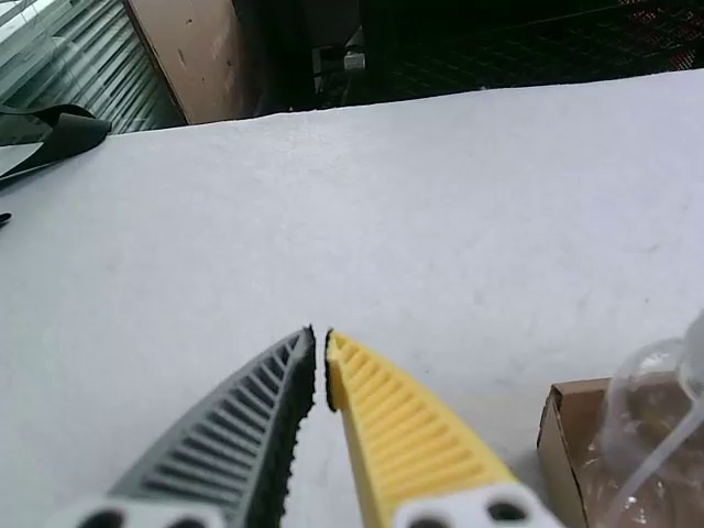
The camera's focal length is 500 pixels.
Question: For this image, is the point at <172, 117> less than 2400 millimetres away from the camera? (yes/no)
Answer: yes

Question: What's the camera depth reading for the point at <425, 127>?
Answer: about 390 millimetres

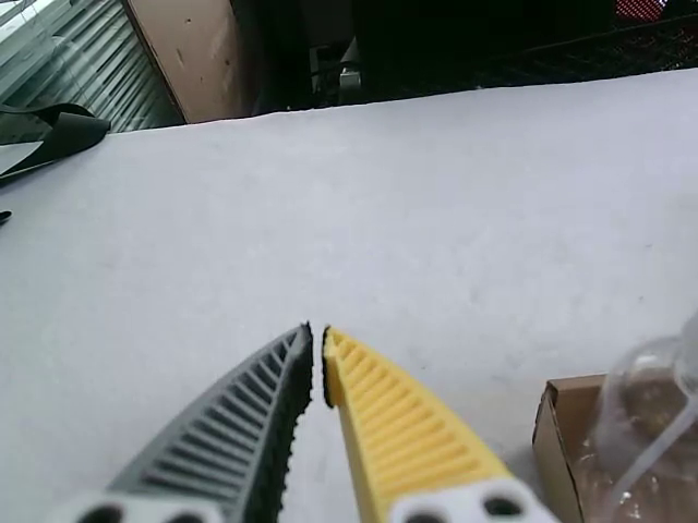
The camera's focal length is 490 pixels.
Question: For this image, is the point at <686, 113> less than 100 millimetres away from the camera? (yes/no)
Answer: no

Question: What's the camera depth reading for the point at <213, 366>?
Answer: about 273 millimetres

